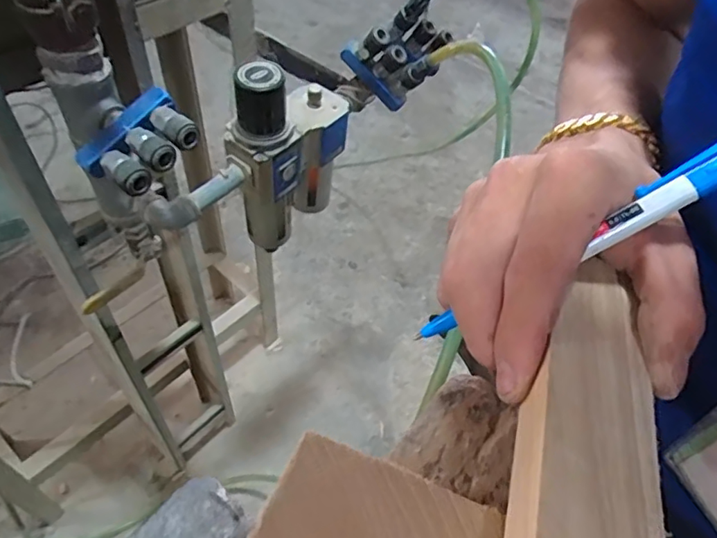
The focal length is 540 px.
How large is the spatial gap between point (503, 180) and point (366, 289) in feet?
4.34

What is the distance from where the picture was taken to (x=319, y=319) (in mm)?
1445

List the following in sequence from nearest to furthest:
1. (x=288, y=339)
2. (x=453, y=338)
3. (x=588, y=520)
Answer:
1. (x=588, y=520)
2. (x=453, y=338)
3. (x=288, y=339)

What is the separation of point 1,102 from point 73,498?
93.9 centimetres

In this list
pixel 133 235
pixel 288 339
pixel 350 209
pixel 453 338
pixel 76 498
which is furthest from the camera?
pixel 350 209

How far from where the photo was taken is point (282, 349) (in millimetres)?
1380

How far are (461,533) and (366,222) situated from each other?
1.52 metres

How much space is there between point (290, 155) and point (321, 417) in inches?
33.05

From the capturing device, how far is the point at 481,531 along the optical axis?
14.9cm

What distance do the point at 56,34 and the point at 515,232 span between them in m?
0.41

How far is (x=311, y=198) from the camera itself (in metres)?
0.73

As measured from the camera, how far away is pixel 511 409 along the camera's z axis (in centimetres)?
22.6

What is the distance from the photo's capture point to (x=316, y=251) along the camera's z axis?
62.15 inches

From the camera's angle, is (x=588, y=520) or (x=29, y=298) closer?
(x=588, y=520)

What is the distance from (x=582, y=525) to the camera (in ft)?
0.45

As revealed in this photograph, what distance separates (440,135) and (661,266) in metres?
1.93

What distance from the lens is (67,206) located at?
5.548ft

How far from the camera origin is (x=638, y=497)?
14.4 cm

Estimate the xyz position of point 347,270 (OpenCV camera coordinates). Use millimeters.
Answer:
(-31, 3, 1544)

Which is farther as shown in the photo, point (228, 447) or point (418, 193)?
point (418, 193)

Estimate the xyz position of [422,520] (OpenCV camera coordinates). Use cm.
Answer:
(1.8, 6.9, 14.9)

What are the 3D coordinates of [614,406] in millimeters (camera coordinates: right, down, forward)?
(78, 42, 164)
